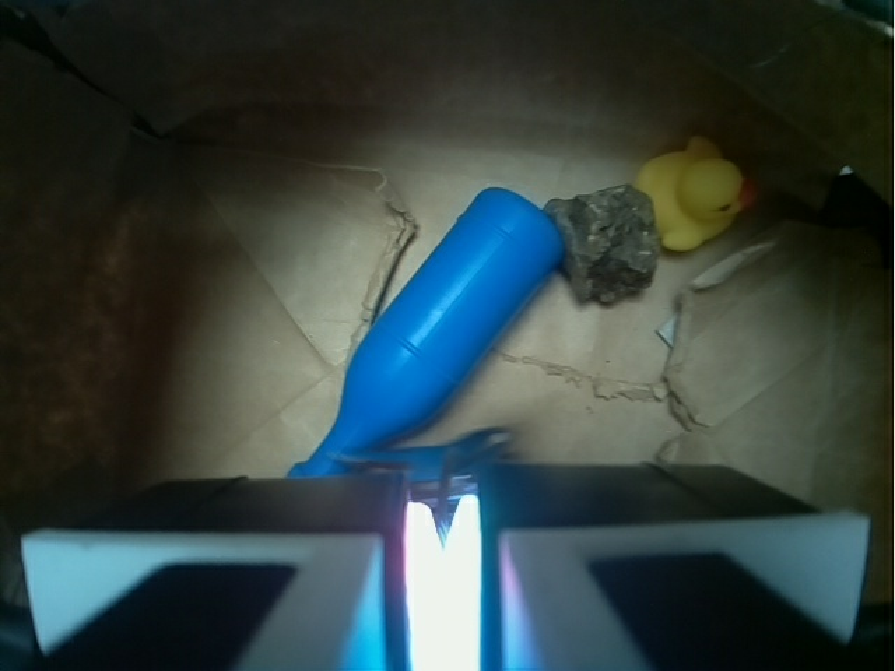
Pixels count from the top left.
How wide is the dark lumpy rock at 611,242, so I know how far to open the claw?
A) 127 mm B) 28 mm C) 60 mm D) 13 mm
B
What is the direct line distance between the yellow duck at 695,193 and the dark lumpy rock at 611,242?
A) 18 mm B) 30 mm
B
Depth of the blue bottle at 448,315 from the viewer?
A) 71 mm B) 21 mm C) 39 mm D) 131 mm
D
